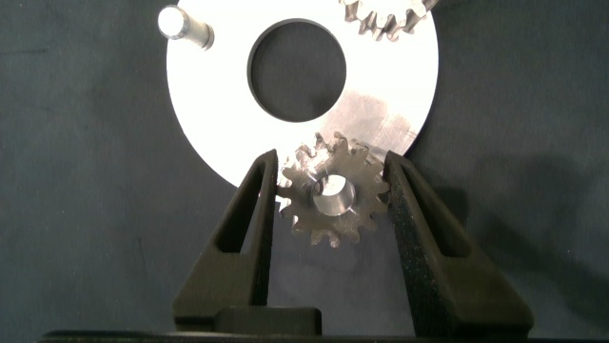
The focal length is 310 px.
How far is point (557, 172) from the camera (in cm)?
15.5
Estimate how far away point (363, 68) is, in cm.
14.9
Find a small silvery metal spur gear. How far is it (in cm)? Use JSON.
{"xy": [352, 180], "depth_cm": 11.0}
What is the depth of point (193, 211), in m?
0.18
